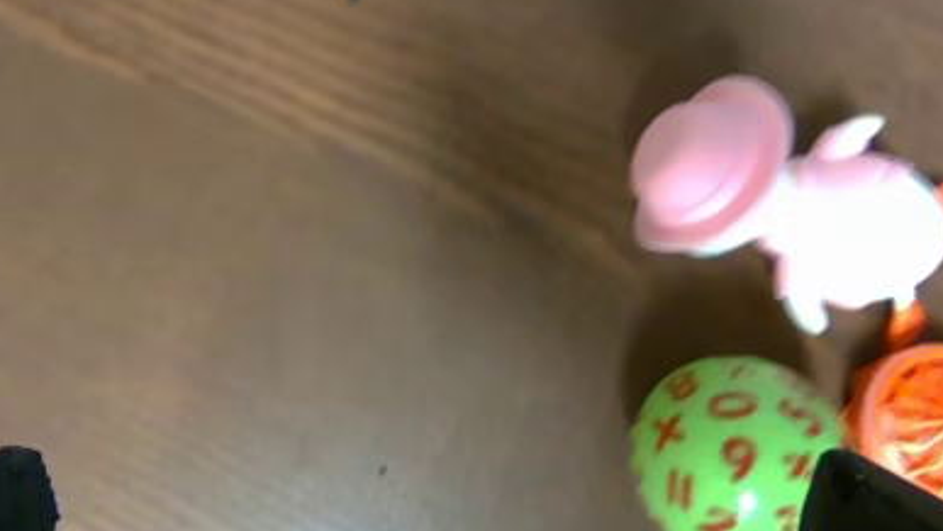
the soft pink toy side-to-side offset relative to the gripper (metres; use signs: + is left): -0.144
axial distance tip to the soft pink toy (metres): 0.169
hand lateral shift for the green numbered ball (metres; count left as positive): -0.095
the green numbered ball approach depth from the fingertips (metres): 0.108
